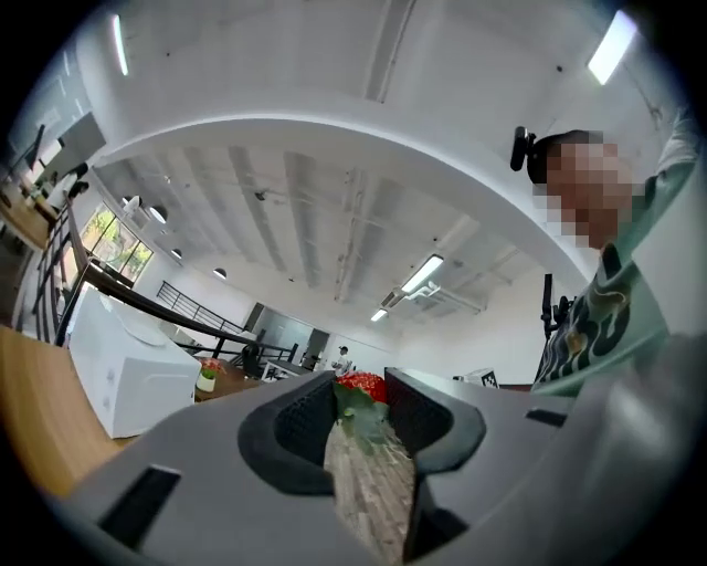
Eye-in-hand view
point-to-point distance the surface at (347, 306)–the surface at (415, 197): 4.9 meters
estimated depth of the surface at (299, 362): 6.0 meters
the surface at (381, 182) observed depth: 2.1 meters
